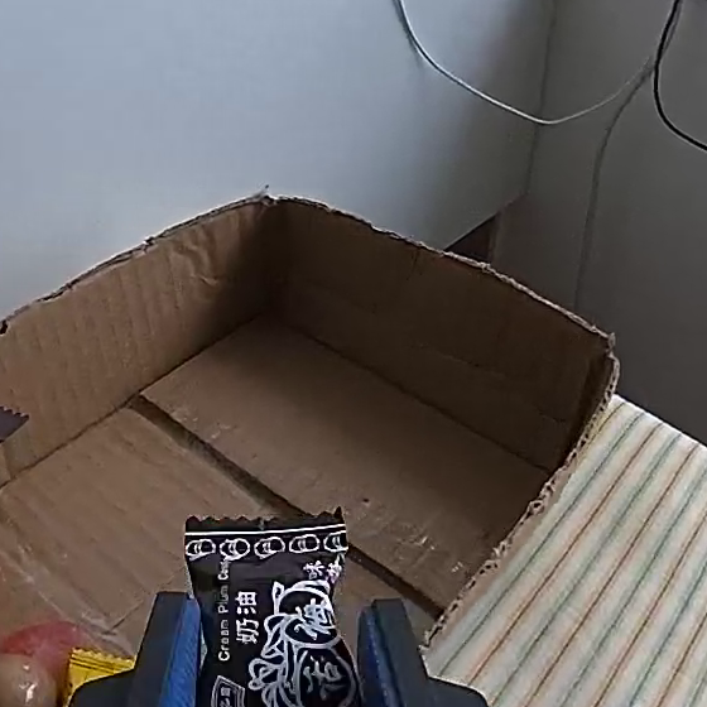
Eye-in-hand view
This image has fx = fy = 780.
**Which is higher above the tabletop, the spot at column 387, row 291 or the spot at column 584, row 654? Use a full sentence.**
Of the spot at column 387, row 291 and the spot at column 584, row 654, the spot at column 387, row 291 is higher.

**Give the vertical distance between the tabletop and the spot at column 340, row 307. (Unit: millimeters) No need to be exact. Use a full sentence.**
The spot at column 340, row 307 is 26 millimeters above the tabletop.

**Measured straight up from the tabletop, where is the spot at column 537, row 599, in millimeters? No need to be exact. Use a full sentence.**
The spot at column 537, row 599 is 0 millimeters above the tabletop.

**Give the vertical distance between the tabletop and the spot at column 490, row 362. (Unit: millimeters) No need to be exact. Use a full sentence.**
Relative to the tabletop, the height of the spot at column 490, row 362 is 33 millimeters.

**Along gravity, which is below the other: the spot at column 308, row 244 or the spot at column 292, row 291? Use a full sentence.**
Of the spot at column 308, row 244 and the spot at column 292, row 291, the spot at column 292, row 291 is lower.

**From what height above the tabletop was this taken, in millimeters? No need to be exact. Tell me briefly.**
The camera is 209 millimeters above the tabletop.

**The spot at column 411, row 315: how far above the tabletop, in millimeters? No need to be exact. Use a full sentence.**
The spot at column 411, row 315 is 36 millimeters above the tabletop.

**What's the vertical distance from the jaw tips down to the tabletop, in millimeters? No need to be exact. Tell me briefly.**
The tool tip's height over the tabletop is 94 millimeters.

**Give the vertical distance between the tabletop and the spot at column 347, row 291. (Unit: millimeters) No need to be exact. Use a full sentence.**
Measured up from the tabletop, the spot at column 347, row 291 is at 34 millimeters.

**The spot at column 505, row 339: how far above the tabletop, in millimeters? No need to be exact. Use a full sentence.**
Measured up from the tabletop, the spot at column 505, row 339 is at 45 millimeters.

